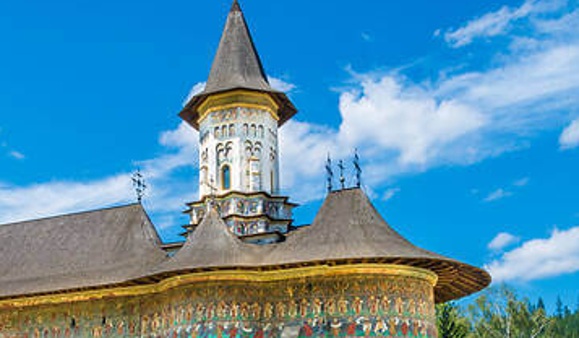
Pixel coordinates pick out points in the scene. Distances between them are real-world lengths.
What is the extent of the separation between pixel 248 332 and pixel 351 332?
316 cm

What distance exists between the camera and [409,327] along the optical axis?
26.5 m

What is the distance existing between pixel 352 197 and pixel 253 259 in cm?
427

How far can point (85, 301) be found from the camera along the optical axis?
29.7 m

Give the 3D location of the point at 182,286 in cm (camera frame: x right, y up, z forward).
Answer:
(-346, -382, 2710)

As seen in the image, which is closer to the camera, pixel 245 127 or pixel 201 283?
pixel 201 283

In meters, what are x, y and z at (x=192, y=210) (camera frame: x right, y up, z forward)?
(-3.79, -1.61, 32.74)

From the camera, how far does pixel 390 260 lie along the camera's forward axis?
1034 inches

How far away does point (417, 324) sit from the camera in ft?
87.7

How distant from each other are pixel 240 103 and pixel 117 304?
29.9 ft

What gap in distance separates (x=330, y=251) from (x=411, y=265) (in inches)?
102

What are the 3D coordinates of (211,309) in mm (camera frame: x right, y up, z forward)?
(-2459, -4450, 26525)

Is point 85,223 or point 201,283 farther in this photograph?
point 85,223

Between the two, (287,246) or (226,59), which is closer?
(287,246)

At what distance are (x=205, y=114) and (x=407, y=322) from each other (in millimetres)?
11929

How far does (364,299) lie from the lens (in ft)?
86.8

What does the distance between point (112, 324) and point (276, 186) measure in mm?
8425

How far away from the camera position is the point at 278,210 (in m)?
32.5

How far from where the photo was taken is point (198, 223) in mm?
31699

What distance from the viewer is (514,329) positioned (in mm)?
59813

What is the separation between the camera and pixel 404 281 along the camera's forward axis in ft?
88.5
